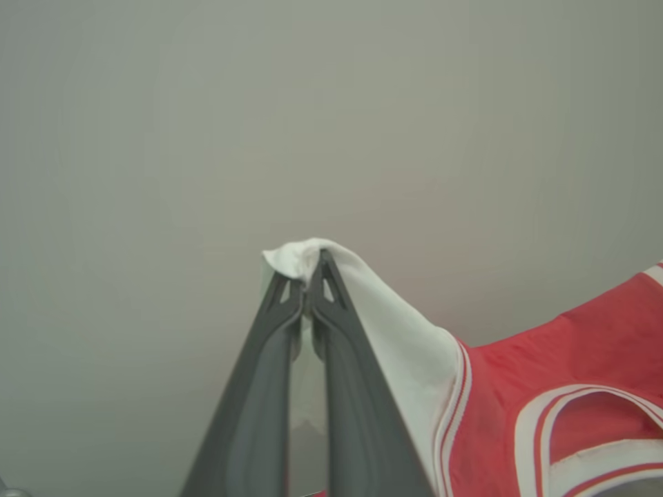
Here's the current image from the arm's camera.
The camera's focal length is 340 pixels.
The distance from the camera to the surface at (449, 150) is 40.5 centimeters.
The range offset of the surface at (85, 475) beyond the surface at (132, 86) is 11.9 centimeters.
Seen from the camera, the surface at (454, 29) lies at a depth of 36.9 centimeters.
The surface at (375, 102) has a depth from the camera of 36.6 centimeters.
